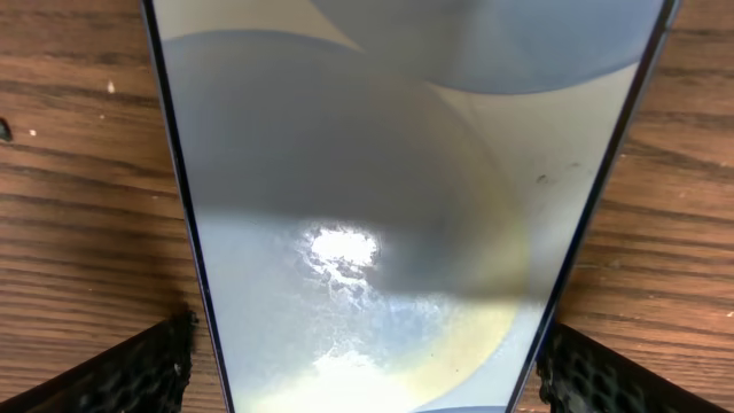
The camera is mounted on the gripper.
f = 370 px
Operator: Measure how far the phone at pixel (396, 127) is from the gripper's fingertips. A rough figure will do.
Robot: 6 cm
